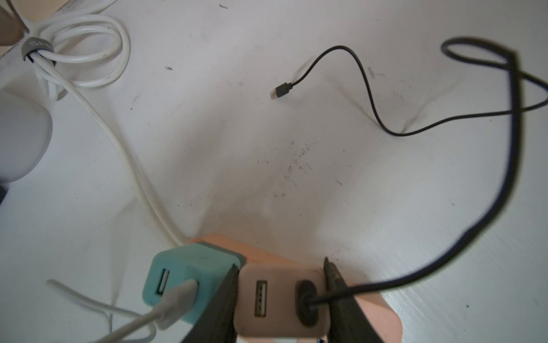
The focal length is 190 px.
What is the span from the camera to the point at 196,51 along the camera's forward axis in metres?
0.243

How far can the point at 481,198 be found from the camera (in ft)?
0.518

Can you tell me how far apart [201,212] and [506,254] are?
0.841 ft

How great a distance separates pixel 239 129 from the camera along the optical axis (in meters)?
0.207

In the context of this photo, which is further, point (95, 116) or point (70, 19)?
point (70, 19)

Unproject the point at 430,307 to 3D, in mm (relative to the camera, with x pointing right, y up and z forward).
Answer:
(116, -99, 146)

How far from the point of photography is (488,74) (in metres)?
0.180

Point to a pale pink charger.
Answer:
(278, 303)

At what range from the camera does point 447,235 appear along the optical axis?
15.5 cm

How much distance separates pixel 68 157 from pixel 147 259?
0.166 m

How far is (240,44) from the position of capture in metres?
0.234

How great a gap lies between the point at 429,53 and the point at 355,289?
0.750 ft

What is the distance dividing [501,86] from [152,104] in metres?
0.364

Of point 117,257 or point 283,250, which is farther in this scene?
point 117,257

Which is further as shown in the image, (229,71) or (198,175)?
(229,71)

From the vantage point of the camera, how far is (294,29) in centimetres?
22.7

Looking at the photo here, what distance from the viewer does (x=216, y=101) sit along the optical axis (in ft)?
0.721

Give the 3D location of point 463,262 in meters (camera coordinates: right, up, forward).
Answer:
(0.144, -0.069, 0.149)
